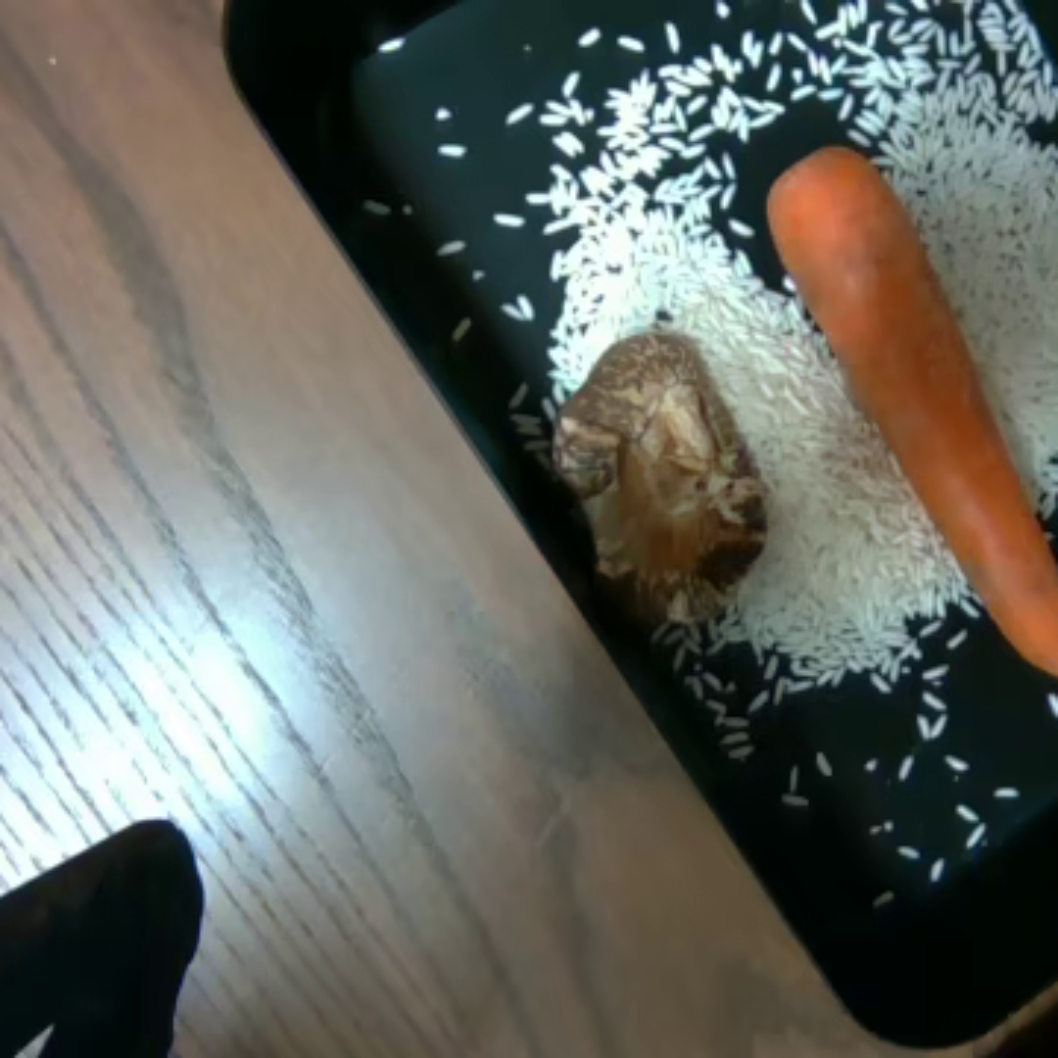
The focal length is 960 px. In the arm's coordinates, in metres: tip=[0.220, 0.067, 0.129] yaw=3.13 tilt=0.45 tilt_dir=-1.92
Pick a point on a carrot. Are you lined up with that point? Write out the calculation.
Carrot: pixel (850, 245)
Where the gripper would land: (556, 648)
Error right in the image ≈ 0.061 m
Error up in the image ≈ 0.092 m
Image right, in the arm's axes = (cos(yaw), sin(yaw)) = (cos(3.13), sin(3.13)) = (-1.000, 0.012)
Image up, in the arm's axes = (-sin(yaw), cos(yaw)) = (-0.012, -1.000)
Move = error right × image right + error up × image up = 0.061 × (-1.000, 0.012) + 0.092 × (-0.012, -1.000) = (-0.062, -0.091) m
Target = tip + move = (0.220, 0.067) + (-0.062, -0.091) = (0.158, -0.024) m
Distance to move = √((-0.062)² + (-0.091)²) = 0.110 m
Lined up (within 0.02 m)? 0.110 ≥ 0.02, so no
